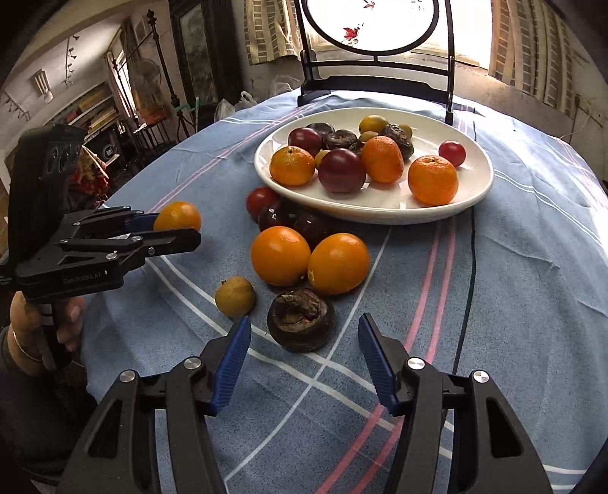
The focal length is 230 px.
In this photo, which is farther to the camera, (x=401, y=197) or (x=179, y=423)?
(x=401, y=197)

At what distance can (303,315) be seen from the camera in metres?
0.120

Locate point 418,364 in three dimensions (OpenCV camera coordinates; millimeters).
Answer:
(41, 38, 72)

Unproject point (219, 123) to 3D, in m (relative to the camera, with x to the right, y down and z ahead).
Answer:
(-0.191, -0.301, 0.432)

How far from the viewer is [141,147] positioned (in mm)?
2716

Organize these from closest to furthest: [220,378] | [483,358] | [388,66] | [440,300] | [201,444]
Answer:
[201,444] < [220,378] < [483,358] < [440,300] < [388,66]

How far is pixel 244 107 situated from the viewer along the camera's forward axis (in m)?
1.145

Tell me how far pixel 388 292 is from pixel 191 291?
0.143 meters

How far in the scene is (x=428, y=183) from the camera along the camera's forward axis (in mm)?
159

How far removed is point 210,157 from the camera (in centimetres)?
33.0

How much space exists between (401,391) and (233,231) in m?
0.182

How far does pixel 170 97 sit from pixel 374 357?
251.5cm

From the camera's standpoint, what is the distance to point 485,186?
14.5cm

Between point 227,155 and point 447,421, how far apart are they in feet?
1.297

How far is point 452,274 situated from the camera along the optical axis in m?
0.142

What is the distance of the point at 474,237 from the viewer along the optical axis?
0.519 ft

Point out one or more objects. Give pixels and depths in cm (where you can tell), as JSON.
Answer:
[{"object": "small red tomato", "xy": [452, 152], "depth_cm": 19.6}, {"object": "small tan longan", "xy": [234, 296], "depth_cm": 13.7}, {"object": "dark brown water chestnut", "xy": [301, 319]}]

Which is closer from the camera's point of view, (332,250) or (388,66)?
(332,250)
